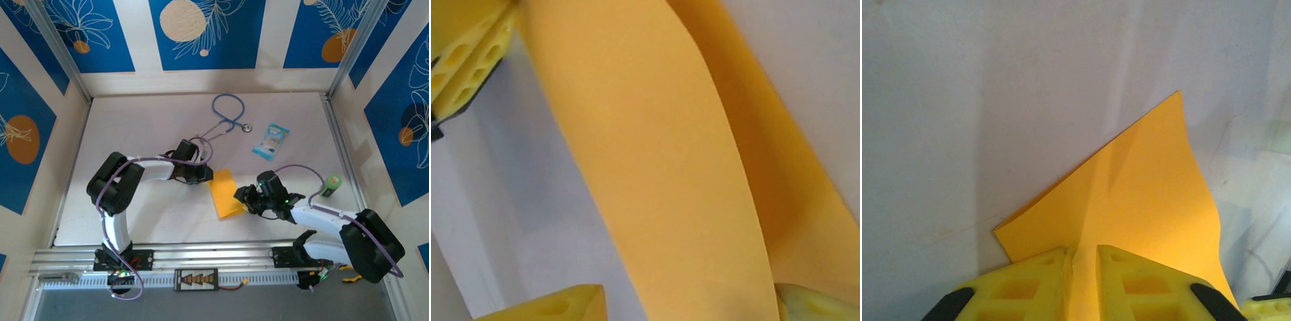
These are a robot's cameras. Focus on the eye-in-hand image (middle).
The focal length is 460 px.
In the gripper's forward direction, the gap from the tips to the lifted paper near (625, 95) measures 6cm.
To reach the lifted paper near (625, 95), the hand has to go left.
